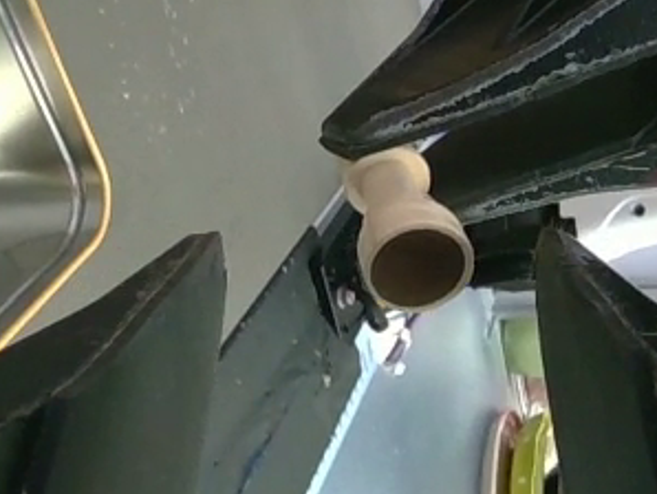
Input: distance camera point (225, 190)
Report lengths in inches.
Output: 17.1in
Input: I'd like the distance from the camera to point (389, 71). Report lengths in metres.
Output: 0.162m
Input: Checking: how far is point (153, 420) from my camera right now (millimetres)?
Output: 106mm
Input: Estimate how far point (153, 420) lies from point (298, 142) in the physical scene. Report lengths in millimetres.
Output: 419mm
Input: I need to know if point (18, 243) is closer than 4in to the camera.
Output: nope
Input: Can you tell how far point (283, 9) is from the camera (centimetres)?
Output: 50.1cm
